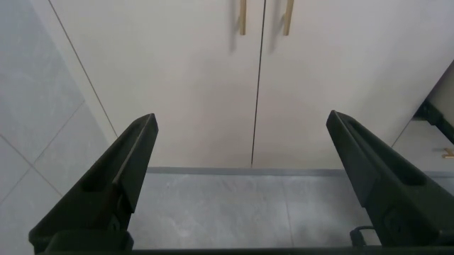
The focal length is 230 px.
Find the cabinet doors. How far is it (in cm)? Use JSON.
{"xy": [319, 85], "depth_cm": 54.1}
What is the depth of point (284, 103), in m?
0.585
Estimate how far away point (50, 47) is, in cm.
47.2
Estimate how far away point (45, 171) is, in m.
0.465
